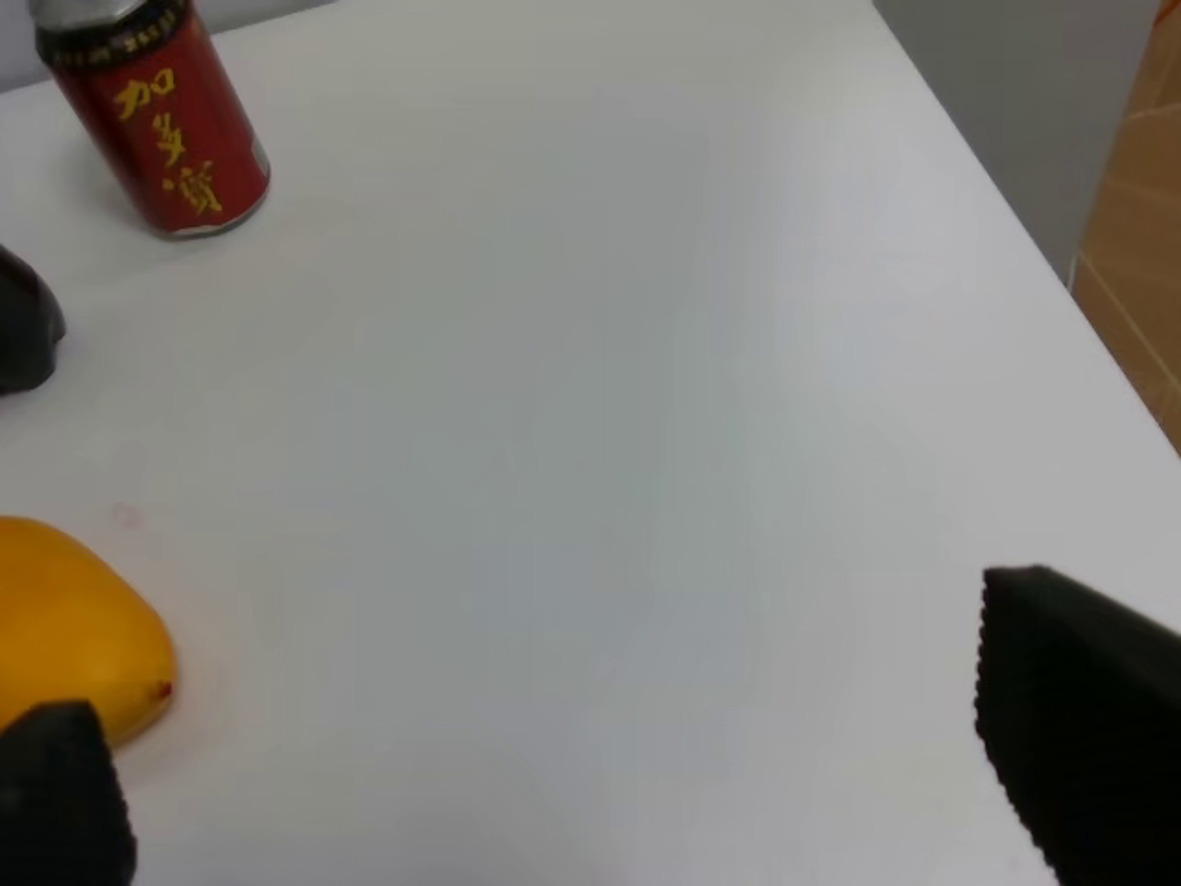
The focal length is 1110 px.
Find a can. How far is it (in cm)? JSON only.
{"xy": [157, 115], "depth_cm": 45.6}
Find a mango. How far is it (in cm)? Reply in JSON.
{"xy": [74, 646], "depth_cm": 33.6}
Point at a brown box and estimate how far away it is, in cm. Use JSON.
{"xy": [1135, 259], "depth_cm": 137.3}
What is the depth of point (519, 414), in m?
0.417
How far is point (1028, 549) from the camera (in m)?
0.355
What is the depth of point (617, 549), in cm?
37.5
